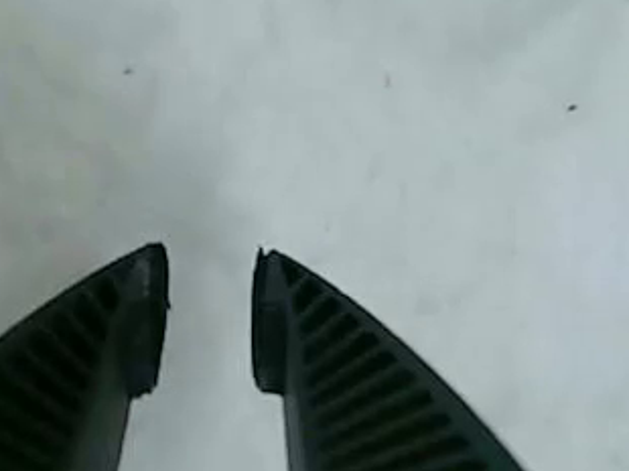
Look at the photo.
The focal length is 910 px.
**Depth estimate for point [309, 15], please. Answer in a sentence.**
Relative to the camera, point [309, 15] sits at a depth of 14.0 cm.

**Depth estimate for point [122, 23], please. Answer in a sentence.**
The camera sees point [122, 23] at a depth of 13.4 cm.

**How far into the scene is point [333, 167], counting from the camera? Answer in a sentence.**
The range from the camera to point [333, 167] is 14.5 cm.

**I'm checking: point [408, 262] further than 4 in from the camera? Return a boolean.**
true

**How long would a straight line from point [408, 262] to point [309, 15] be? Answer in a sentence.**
The Euclidean distance from point [408, 262] to point [309, 15] measures 4.3 cm.

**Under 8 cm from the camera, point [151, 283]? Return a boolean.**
false

